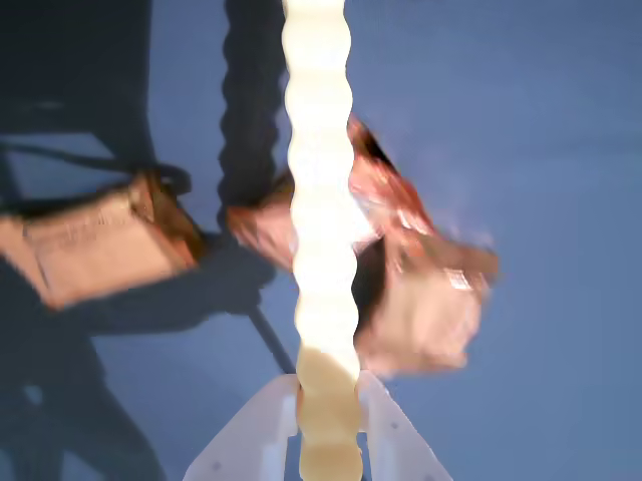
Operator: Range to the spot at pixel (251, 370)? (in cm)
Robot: 15.0 centimetres.
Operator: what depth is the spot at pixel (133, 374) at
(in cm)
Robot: 14.7 centimetres.
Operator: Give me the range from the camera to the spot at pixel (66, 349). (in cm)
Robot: 14.1 centimetres.
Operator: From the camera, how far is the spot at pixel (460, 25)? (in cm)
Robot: 9.7 centimetres.
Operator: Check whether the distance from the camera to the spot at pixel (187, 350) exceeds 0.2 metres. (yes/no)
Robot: No.
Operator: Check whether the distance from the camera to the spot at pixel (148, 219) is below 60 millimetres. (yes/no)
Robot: No.
